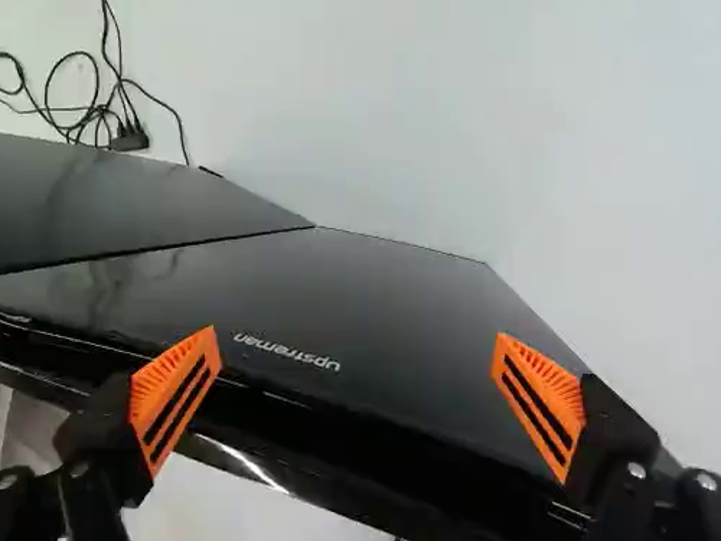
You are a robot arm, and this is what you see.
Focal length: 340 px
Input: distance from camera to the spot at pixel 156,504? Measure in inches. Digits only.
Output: 49.5
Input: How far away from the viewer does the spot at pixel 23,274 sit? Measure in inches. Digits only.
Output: 9.7
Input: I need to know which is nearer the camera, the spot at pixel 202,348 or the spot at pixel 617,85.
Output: spot at pixel 202,348
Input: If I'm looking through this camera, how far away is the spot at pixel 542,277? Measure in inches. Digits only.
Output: 33.7
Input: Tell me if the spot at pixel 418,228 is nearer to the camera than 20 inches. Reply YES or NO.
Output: NO
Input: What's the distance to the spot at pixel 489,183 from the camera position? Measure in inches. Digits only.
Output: 33.4
